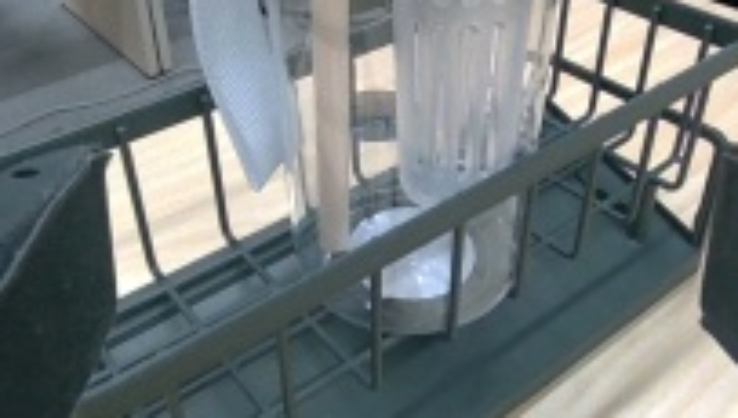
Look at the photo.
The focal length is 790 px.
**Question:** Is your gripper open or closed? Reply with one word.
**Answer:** Open

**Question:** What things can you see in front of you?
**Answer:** I can see a dark green wire rack holding clear and frosted cups, a pale wooden stick and a light blue-white textured item.

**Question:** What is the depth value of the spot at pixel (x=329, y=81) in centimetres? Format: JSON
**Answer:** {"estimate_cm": 17.5}

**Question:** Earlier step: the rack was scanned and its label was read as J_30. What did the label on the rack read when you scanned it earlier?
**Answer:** It read J_30.

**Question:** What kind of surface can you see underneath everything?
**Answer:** It is a light surface with a wood-grain look.

